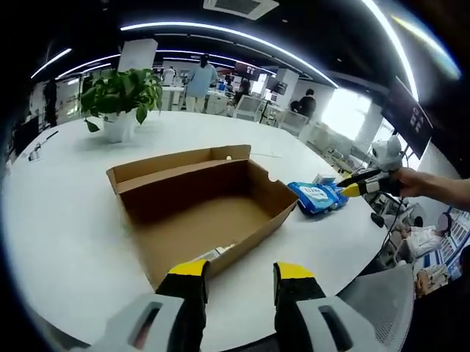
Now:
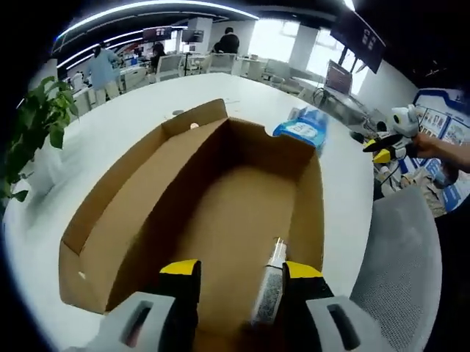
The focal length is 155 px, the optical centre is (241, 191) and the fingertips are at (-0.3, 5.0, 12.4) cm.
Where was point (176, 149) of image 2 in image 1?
[205, 164]
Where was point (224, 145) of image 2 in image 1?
[238, 177]
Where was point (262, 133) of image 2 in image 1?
[265, 176]
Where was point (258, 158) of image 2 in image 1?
[256, 195]
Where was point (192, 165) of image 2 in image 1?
[203, 175]
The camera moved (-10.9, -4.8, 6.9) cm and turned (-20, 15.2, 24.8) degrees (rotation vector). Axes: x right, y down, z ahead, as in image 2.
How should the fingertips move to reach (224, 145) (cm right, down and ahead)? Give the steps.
Match in image 1: (238, 177)
Lens distortion: small
Without the rotation = (238, 177) rotated by (20, -15.2, -24.8) degrees = (175, 130)
Disparity in x = 175 − 224 = -49 px
Pixels from centre = 175 − 241 = -66 px
Depth = (focal length × move right − pixels from centre × move ahead) ÷ disparity = (155 × (-10.9) − (-66) × 6.9) ÷ (-49) = (-1689.5 − (-455.4)) ÷ (-49) = -1234.1 ÷ (-49) = 25.2 cm
Right of the camera ≈ -3.0 cm
Down from the camera ≈ -7.7 cm
From the fingertips = (right, down, depth) − fingertips = (-3.0, -7.7, 25.2) − (-0.3, 5.0, 12.4) = (-2.7, -12.7, 12.8) cm
Between the fingers? no
